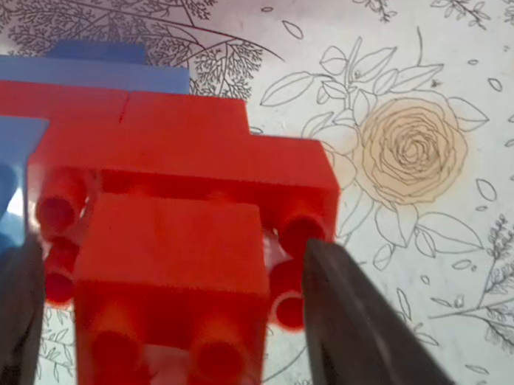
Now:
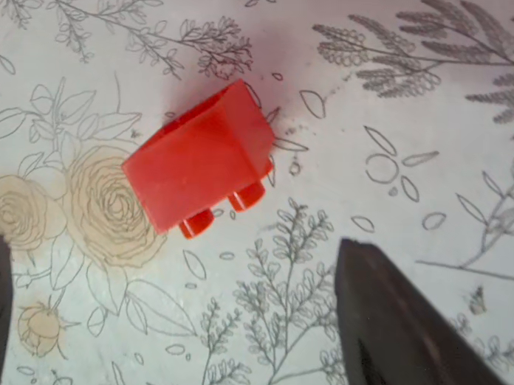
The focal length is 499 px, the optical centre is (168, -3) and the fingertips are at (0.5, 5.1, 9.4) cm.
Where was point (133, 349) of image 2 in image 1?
[419, 273]
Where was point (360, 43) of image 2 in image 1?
out of view
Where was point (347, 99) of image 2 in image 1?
out of view
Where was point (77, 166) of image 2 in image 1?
[370, 120]
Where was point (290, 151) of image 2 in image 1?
out of view
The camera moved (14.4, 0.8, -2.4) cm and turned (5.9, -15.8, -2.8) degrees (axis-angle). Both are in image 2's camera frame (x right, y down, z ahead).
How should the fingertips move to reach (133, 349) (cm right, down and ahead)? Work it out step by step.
Match in image 1: (419, 273)
Lens distortion: small
Corrected for the turn = (419, 273) rotated by (-5.9, 15.8, 2.8) degrees = (635, 436)
Disparity in x = 635 - 133 = 502 px
Pixels from centre = 635 - 168 = 467 px
Depth = (focal length · move right - pixels from centre · move ahead) / disparity = (499 · 14.4 - 467 · (-2.4)) / 502 = (7185.6 - (-1120.8)) / 502 = 8306.4 / 502 = 16.5 cm
Right of the camera ≈ -1.2 cm
Down from the camera ≈ 10.9 cm
Offset = (right, down, depth) - fingertips = (-1.2, 10.9, 16.5) - (0.5, 5.1, 9.4) = (-1.7, 5.8, 7.1) cm
Between the fingers? no
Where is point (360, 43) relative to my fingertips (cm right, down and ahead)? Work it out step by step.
Match in image 1: out of view, so can't triangulate
Depth by eye ≈ 13.7 cm
Right of the camera = (x - centre x) · depth / focal length = (360 - 168) · 13.7 / 499 = 5.3 cm
Down from the camera = (y - centre y) · depth / focal length = (43 - (-3)) · 13.7 / 499 = 1.3 cm
Offset = (right, down, depth) - fingertips = (5.3, 1.3, 13.7) - (0.5, 5.1, 9.4) = (4.8, -3.8, 4.3) cm
Between the fingers? no
